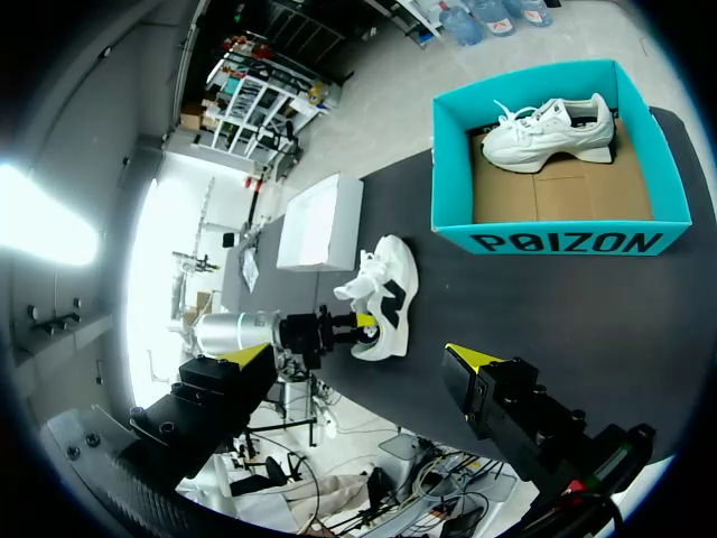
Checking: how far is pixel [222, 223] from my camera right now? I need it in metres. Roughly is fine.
4.3 meters or so.
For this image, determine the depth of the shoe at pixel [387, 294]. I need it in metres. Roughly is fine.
0.5 meters.
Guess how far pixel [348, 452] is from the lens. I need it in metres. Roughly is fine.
Close to 1.6 meters.
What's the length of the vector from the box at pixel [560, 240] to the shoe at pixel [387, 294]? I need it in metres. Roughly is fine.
Approximately 0.4 meters.
